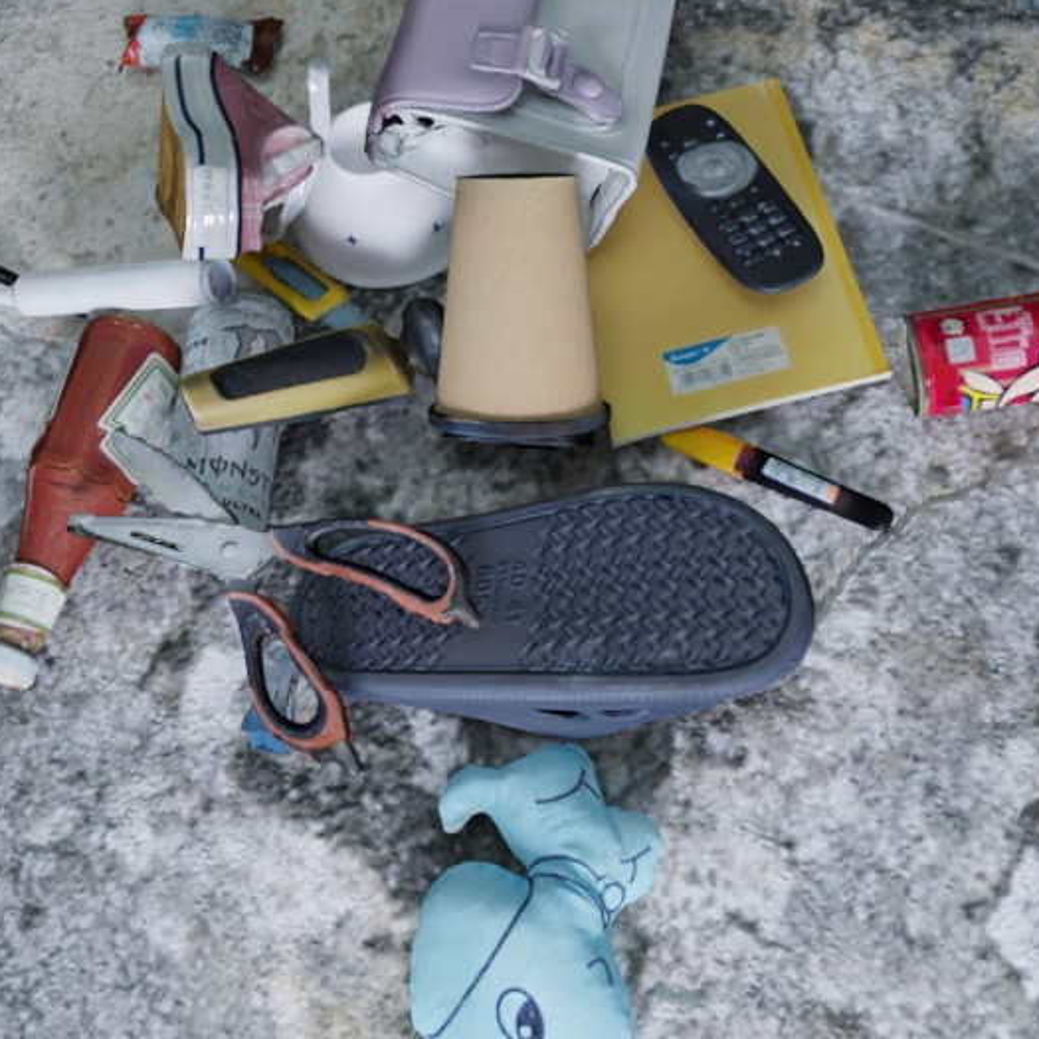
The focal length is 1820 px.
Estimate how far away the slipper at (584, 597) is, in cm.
87.7
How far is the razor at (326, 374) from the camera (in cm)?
94.2
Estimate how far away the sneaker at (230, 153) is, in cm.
98.6
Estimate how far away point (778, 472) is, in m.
0.907
